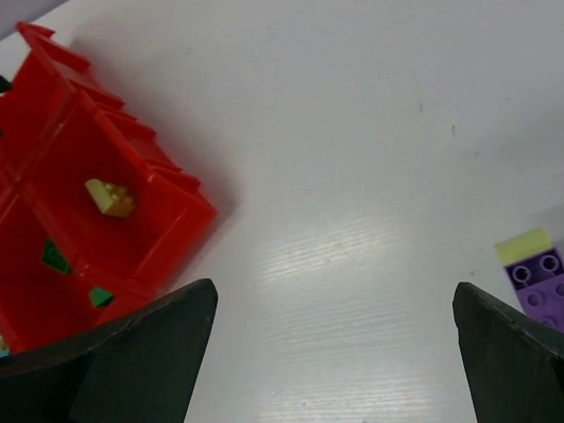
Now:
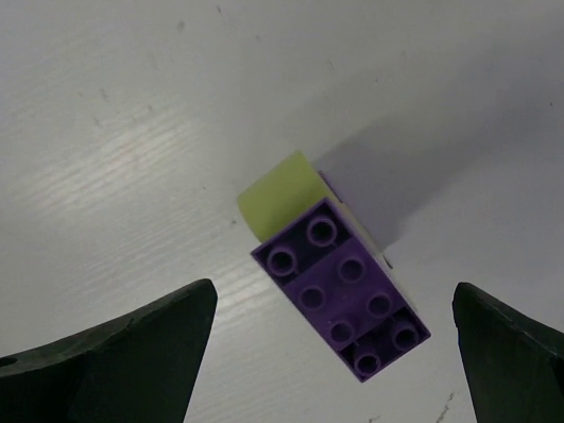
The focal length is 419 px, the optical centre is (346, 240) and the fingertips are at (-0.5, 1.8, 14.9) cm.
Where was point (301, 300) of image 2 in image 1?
[526, 299]
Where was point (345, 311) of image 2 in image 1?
[551, 314]
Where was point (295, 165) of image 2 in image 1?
[537, 234]
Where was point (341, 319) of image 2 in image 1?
[548, 317]
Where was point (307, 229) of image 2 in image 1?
[540, 259]
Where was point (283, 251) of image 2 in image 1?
[523, 268]
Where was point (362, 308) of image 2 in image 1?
[563, 315]
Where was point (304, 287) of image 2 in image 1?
[530, 292]
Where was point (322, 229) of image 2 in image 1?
[549, 261]
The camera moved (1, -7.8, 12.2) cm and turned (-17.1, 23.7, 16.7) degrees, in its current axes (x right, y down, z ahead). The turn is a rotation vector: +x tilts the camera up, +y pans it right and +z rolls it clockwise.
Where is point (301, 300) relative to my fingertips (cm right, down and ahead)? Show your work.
In image 1: (526, 299)
Lens distortion: small
With the camera's turn undone = (526, 299) rotated by (17.1, -23.7, -16.7) degrees = (336, 147)
Shift in y = 147 − 300 = -153 px
Pixels from centre = 147 − 240 = -93 px
Depth = (focal length × move down − pixels from centre × move ahead) / shift = (419 × (-7.8) − (-93) × 12.2) / (-153) = (-3268.2 − (-1134.6)) / (-153) = -2133.6 / (-153) = 13.9 cm
Right of the camera = (x − centre x) × depth / focal length = (301 − 346) × 13.9 / 419 = -1.5 cm
Down from the camera = (y − centre y) × depth / focal length = (300 − 240) × 13.9 / 419 = 2.0 cm
From the fingertips = (right, down, depth) − fingertips = (-1.5, 2.0, 13.9) − (-0.5, 1.8, 14.9) = (-1.0, 0.2, -1.0) cm
Is that point where the fingertips would close? yes
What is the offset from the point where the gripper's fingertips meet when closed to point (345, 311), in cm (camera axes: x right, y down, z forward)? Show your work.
In image 1: (551, 314)
Lens distortion: small
With the camera's turn undone = (551, 314) rotated by (17.1, -23.7, -16.7) degrees = (359, 155)
Shift in y = 155 − 311 = -156 px
Pixels from centre = 155 − 240 = -85 px
Depth = (focal length × move down − pixels from centre × move ahead) / shift = (419 × (-7.8) − (-85) × 12.2) / (-156) = (-3268.2 − (-1037)) / (-156) = -2231.2 / (-156) = 14.3 cm
Right of the camera = (x − centre x) × depth / focal length = (345 − 346) × 14.3 / 419 = 0.0 cm
Down from the camera = (y − centre y) × depth / focal length = (311 − 240) × 14.3 / 419 = 2.4 cm
From the fingertips = (right, down, depth) − fingertips = (0.0, 2.4, 14.3) − (-0.5, 1.8, 14.9) = (0.5, 0.6, -0.6) cm
Is that point where the fingertips would close? yes
